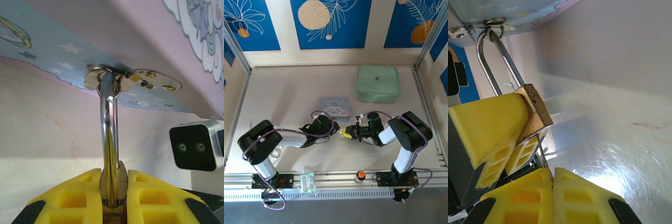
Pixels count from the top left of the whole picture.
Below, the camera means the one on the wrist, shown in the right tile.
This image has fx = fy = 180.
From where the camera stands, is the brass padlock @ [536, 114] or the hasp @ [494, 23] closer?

the brass padlock

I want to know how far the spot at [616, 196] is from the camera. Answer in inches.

approximately 2.6 in

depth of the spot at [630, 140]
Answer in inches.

approximately 3.4 in

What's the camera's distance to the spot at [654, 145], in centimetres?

approximately 7.2 cm

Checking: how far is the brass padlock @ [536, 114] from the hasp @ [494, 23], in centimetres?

approximately 7.0 cm

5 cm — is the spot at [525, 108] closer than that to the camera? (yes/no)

no

